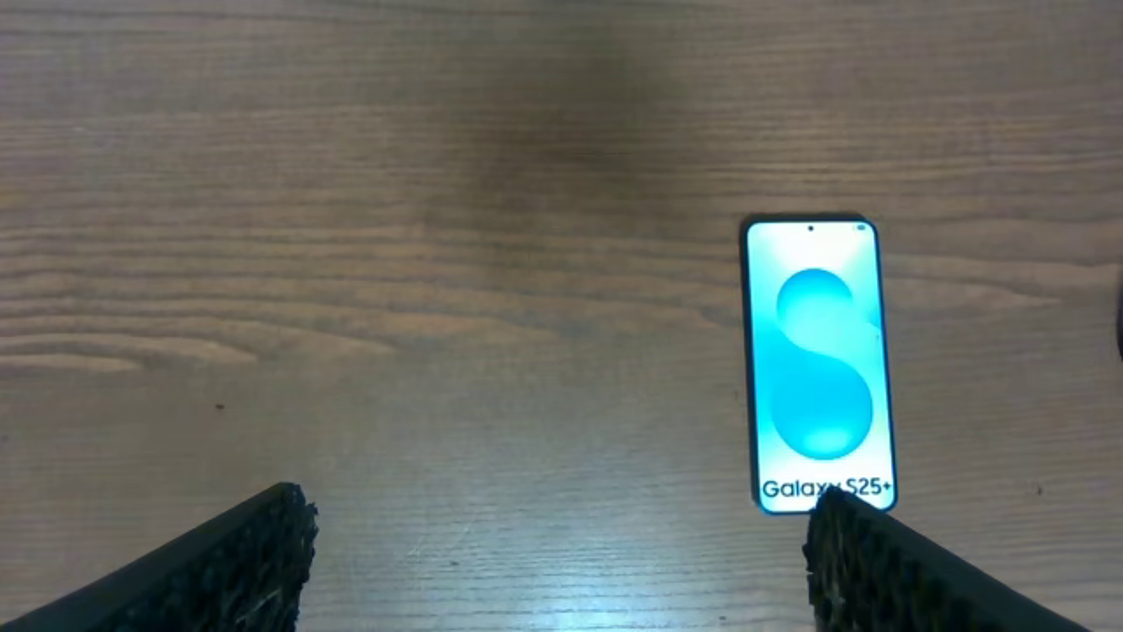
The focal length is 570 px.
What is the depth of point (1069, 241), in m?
0.326
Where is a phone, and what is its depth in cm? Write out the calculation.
Position in the image: (816, 351)
Opposite edges: (748, 367), (886, 359)
Size in the image = sqrt((886 - 748)^2 + (367 - 359)^2) = 138 px
Actual size ≈ 7.5 cm
Distance = focal length * actual size / size in the image = 570 * 7.5 / 138 = 31.0 cm
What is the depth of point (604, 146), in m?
0.322
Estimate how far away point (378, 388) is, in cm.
30.2
